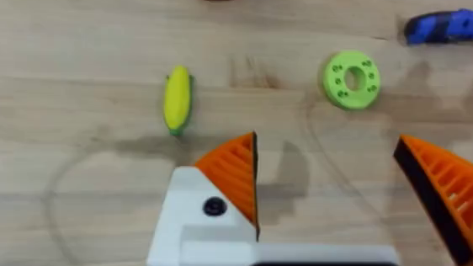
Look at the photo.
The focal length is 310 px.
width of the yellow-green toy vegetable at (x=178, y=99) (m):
0.036
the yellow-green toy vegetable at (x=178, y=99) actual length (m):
0.091
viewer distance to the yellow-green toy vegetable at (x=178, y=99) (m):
0.391
